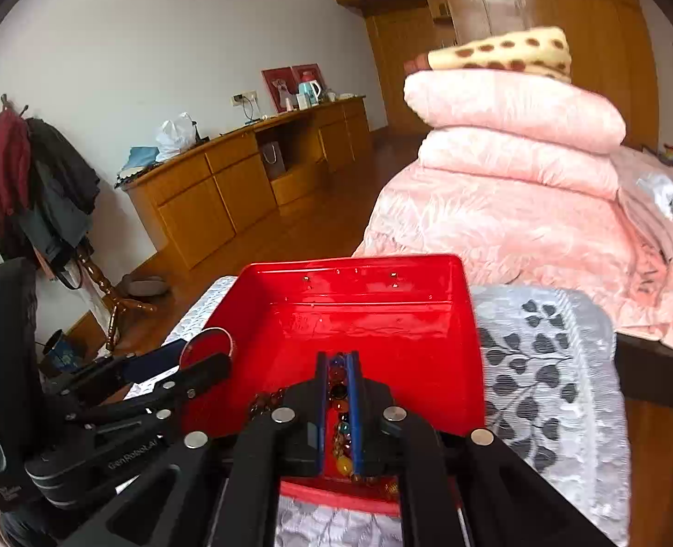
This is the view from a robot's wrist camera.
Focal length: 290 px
Comparing the spot at pixel (107, 227) with the spot at pixel (375, 233), the object at greater depth is the spot at pixel (107, 227).
By my estimate, the spot at pixel (439, 276) is 0.9 feet from the camera.
The estimated distance from the spot at pixel (262, 169) to the spot at pixel (439, 276) is 5.6 feet.
